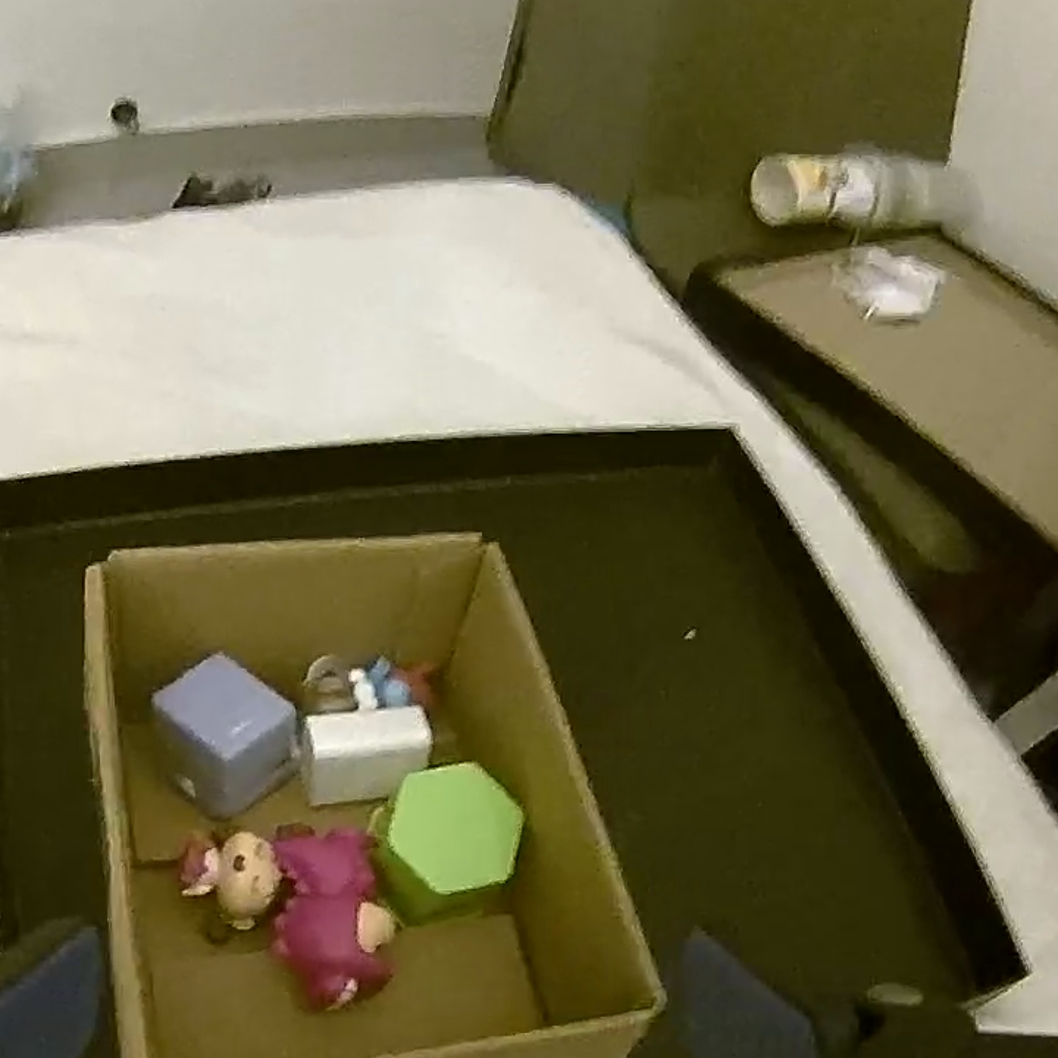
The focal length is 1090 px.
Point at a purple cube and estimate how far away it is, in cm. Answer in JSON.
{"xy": [224, 732], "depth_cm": 39.1}
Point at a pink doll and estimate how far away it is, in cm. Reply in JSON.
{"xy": [300, 891], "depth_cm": 38.6}
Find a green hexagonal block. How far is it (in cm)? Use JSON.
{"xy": [454, 839], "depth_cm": 38.6}
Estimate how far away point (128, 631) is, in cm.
40.3
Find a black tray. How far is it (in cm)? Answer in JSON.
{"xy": [781, 725], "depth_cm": 48.0}
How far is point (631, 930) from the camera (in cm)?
32.6
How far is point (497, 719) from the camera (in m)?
0.409
